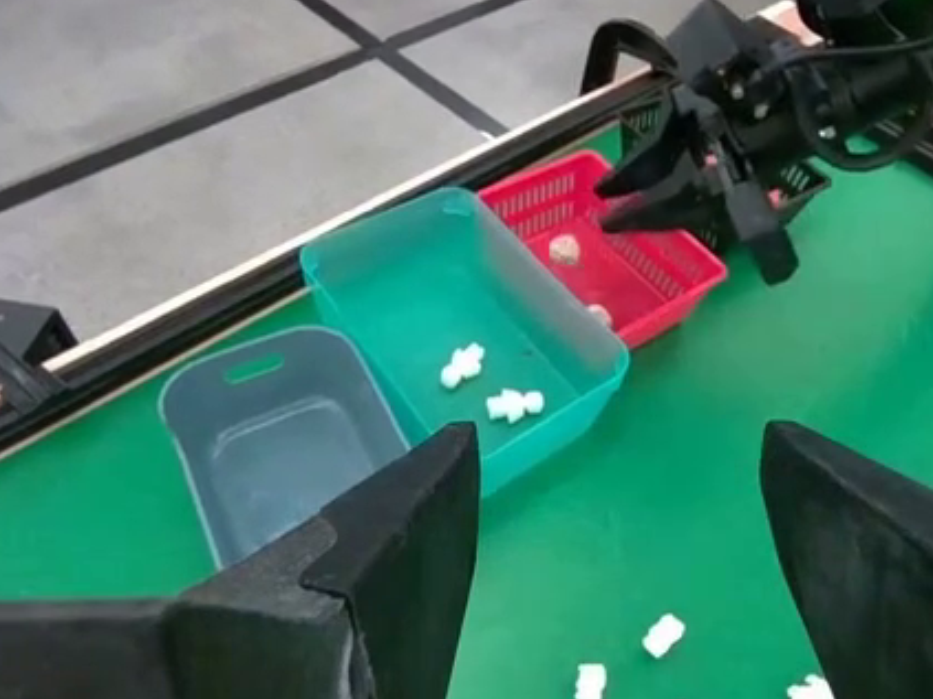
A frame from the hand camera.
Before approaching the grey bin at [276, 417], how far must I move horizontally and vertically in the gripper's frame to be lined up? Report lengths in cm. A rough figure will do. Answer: Left 18 centimetres, down 14 centimetres
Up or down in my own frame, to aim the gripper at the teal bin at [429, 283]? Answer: Down
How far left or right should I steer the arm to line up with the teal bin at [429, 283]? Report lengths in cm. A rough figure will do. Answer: Left 10 centimetres
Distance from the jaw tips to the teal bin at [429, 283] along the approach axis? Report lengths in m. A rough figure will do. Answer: 0.40 metres
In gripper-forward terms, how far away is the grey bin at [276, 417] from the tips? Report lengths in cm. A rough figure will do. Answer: 29 centimetres
